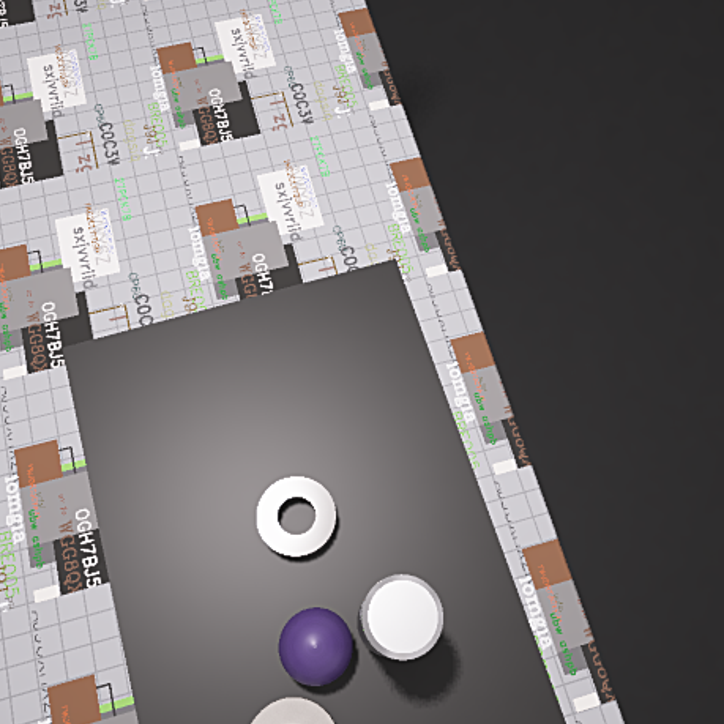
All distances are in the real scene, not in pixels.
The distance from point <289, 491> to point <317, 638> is 12.4 cm.
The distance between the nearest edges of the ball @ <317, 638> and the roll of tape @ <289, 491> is 4.2 cm.
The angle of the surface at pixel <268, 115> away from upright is 90 degrees.
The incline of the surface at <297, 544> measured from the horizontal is 0 degrees.
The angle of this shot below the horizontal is 69 degrees.
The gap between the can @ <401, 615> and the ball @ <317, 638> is 0.7 cm.
